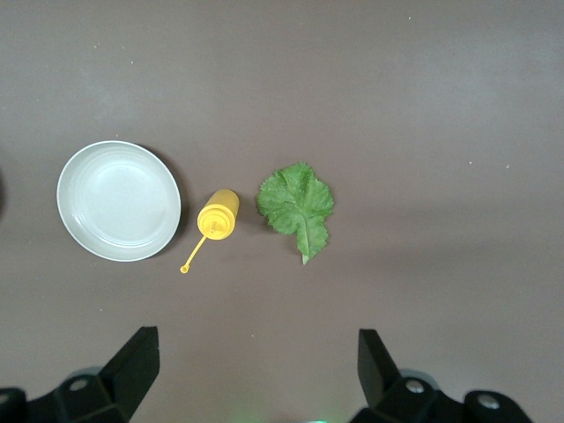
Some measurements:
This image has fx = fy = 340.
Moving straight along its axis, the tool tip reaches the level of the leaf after thirty-nine centimetres.
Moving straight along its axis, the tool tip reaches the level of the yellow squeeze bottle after twenty-seven centimetres.
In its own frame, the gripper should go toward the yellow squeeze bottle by seven centimetres left and three centimetres up.
